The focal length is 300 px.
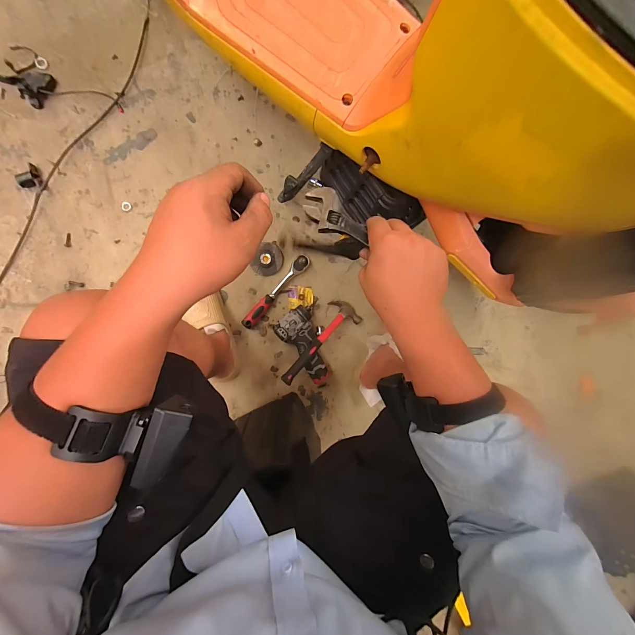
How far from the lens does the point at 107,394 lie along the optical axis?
21.4cm

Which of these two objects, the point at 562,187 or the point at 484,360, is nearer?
the point at 562,187

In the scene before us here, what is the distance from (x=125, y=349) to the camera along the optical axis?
0.698 ft

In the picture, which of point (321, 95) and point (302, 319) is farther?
point (302, 319)

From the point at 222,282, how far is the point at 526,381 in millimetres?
1278

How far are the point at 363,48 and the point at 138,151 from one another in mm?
611

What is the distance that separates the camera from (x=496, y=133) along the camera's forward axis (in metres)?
0.337

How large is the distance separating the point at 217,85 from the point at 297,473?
3.189 feet

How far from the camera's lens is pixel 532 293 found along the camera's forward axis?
57.0cm

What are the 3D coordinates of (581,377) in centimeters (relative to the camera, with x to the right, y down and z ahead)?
(108.6, 24.6, 122.1)

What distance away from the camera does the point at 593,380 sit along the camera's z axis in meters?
1.250

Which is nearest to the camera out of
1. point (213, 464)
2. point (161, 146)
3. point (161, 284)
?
point (161, 284)

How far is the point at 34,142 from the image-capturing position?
75.0 centimetres

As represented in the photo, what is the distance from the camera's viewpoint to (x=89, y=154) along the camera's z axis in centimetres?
76.0

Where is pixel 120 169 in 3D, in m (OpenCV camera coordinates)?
(-0.516, -0.387, 0.776)

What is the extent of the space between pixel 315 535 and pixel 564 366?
126.1cm

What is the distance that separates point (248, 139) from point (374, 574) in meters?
0.963

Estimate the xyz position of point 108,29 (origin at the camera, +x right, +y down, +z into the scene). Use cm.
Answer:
(-54.5, -75.1, 77.4)

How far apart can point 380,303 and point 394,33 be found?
1.807 ft

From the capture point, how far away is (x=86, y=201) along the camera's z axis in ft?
2.508

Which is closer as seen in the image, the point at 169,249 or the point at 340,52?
the point at 169,249

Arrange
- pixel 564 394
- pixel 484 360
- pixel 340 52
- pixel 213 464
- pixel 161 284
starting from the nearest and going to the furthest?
pixel 161 284 → pixel 213 464 → pixel 340 52 → pixel 484 360 → pixel 564 394

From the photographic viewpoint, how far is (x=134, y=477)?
0.776ft
